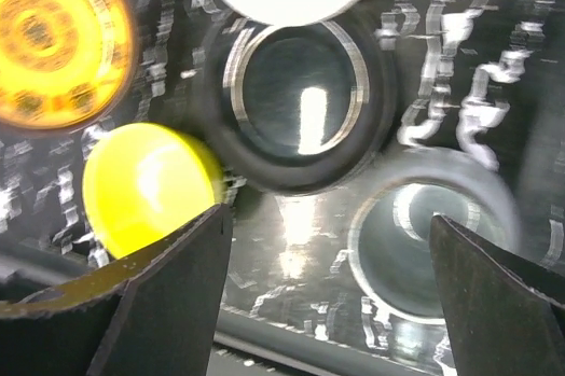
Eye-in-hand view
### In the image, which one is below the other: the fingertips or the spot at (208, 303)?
In the image, the spot at (208, 303) is below the fingertips.

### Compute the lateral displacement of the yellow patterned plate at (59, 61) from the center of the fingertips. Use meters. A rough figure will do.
To be in line with the yellow patterned plate at (59, 61), the fingertips should slide 0.20 meters to the left.

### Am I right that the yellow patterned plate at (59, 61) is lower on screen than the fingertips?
No.

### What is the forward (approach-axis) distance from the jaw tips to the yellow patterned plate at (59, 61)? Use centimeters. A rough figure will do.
Projected onto the approach axis, the distance from the fingertips to the yellow patterned plate at (59, 61) comes to 18 centimeters.

